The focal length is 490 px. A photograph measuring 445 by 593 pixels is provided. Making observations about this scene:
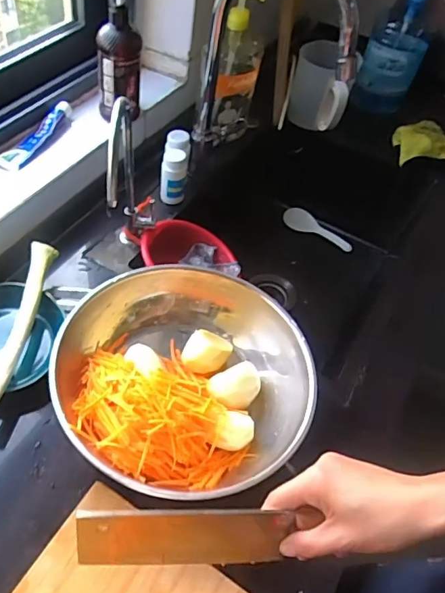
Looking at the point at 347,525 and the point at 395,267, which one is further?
the point at 395,267

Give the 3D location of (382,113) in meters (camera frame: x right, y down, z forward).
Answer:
(0.345, -0.404, 1.139)

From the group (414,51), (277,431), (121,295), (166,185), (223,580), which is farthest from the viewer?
(414,51)

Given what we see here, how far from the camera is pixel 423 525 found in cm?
36.7

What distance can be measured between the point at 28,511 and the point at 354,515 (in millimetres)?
354

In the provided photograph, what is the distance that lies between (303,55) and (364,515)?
2.990 ft

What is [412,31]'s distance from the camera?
1.080 meters

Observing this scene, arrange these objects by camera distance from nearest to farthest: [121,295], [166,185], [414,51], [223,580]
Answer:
[223,580]
[121,295]
[166,185]
[414,51]

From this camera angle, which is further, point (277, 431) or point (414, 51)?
point (414, 51)

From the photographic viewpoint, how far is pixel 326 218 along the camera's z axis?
121.2 cm

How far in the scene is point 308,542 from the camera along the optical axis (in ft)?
1.300

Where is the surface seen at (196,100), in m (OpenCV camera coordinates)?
(-0.056, -0.393, 0.987)

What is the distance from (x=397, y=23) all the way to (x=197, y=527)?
106.6 cm

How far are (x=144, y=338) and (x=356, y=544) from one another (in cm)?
39.0

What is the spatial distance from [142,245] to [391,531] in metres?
0.529

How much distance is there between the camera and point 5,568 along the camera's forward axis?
0.490m

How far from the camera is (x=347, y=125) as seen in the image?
3.571 feet

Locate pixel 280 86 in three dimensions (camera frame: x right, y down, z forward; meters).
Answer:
(0.141, -0.540, 1.289)

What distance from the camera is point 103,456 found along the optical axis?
1.714 feet

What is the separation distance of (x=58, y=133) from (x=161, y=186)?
19.5 cm

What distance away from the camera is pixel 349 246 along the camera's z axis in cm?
114.7

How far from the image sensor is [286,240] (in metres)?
1.141

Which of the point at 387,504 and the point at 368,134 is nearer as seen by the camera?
the point at 387,504
